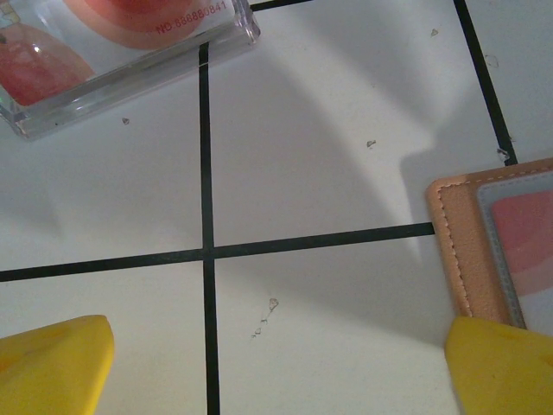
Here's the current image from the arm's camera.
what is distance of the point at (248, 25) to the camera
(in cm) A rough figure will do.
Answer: 13
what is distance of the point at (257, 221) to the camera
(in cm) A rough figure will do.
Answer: 11
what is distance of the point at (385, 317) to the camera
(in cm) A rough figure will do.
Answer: 10
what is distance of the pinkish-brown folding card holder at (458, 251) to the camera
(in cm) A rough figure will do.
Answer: 10
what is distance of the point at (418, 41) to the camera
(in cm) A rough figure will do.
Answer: 12
